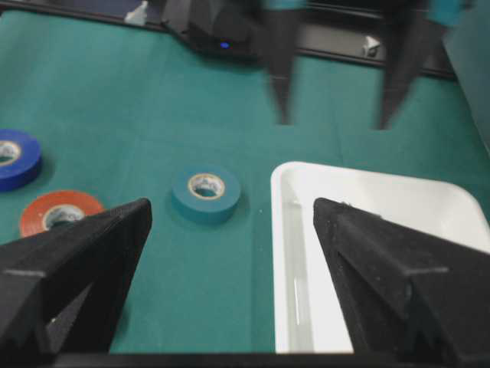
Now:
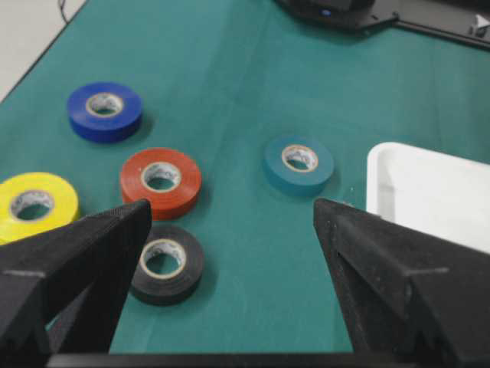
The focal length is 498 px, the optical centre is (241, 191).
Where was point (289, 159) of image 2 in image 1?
[197, 188]
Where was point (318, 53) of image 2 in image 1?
[220, 83]
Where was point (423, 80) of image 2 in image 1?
[322, 100]
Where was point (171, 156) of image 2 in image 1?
[74, 198]
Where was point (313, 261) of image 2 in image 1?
[227, 286]
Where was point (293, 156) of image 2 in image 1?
[201, 184]
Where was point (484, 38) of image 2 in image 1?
[376, 57]
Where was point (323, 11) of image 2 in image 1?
[221, 44]
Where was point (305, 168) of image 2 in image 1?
[214, 195]
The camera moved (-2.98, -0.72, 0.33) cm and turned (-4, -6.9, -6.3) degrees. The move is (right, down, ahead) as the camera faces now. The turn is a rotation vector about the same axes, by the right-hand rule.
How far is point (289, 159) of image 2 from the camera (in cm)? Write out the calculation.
Same point in image 1: (197, 188)
Lens distortion: small
With the camera's turn undone = (197, 188) rotated by (4, 6.9, 6.3) degrees = (259, 152)
Disparity in x = 259 − 289 = -30 px
Pixels from centre = 259 − 241 = 18 px
Depth = (focal length × move right − pixels from centre × move ahead) / disparity = (498 × (-2.98) − 18 × 0.33) / (-30) = (-1484.04 − 5.94) / (-30) = -1489.98 / (-30) = 49.7 cm
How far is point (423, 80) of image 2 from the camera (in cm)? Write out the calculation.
Same point in image 1: (322, 100)
Lens distortion: small
With the camera's turn undone = (322, 100) rotated by (4, 6.9, 6.3) degrees = (399, 74)
Disparity in x = 399 − 423 = -24 px
Pixels from centre = 399 − 241 = 158 px
Depth = (focal length × move right − pixels from centre × move ahead) / disparity = (498 × (-2.98) − 158 × 0.33) / (-24) = (-1484.04 − 52.14) / (-24) = -1536.18 / (-24) = 64.0 cm
